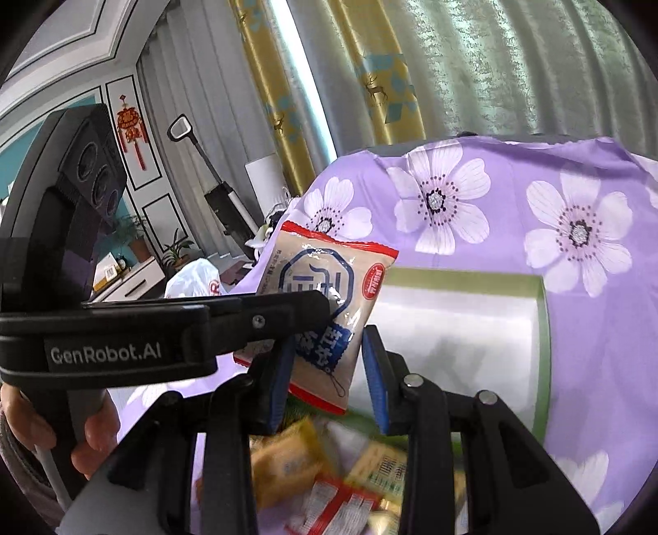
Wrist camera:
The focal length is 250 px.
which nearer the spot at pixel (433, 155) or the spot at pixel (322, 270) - The spot at pixel (322, 270).
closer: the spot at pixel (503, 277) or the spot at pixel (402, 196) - The spot at pixel (503, 277).
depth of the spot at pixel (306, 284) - 131 millimetres.
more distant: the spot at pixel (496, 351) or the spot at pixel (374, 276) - The spot at pixel (496, 351).
